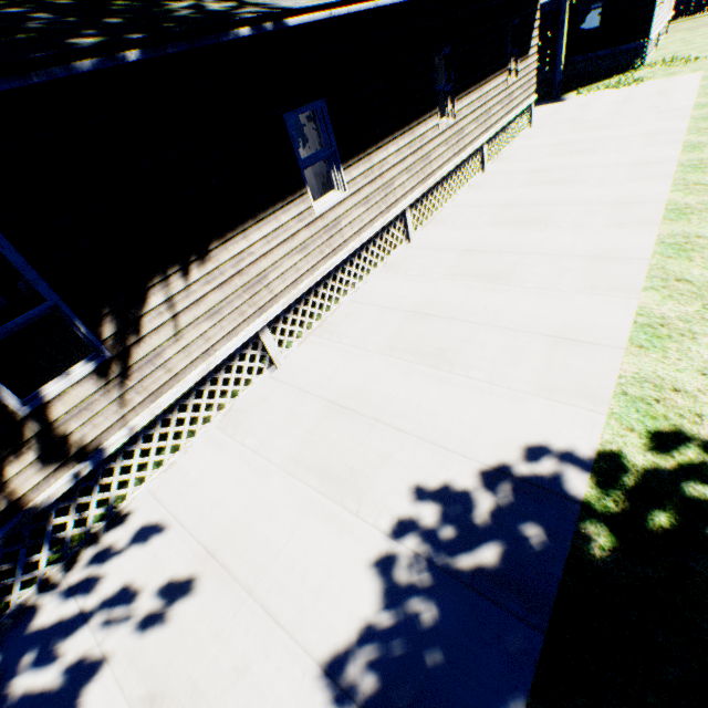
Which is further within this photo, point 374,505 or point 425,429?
point 425,429

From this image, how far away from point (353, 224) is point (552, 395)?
16.1 feet

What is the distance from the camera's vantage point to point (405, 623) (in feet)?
10.5

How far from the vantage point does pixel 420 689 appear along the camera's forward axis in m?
2.86

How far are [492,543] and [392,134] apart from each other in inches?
307

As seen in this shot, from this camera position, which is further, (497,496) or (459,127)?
(459,127)

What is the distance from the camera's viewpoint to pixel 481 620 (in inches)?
122

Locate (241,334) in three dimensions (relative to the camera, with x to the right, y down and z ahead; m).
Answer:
(-1.81, -0.31, 5.70)

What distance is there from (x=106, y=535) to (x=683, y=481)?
22.3 ft

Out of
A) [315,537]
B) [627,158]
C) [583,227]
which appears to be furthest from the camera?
[627,158]

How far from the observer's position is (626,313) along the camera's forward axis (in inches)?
212

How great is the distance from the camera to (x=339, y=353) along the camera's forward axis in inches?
254

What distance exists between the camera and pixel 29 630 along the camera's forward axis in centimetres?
406

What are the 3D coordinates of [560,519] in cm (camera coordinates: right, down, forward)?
(205, 165, 352)

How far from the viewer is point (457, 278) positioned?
24.1 feet

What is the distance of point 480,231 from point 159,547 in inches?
347

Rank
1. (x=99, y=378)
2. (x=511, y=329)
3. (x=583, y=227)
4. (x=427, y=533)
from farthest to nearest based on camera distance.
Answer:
(x=583, y=227) → (x=511, y=329) → (x=99, y=378) → (x=427, y=533)

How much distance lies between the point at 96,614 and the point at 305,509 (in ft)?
8.41

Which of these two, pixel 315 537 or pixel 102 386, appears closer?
pixel 315 537

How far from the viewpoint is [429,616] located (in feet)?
10.5

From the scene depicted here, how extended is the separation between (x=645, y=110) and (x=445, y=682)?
57.5 feet

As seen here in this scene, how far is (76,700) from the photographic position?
341cm

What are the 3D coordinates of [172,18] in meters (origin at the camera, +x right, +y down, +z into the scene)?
(-1.71, -3.15, 3.32)
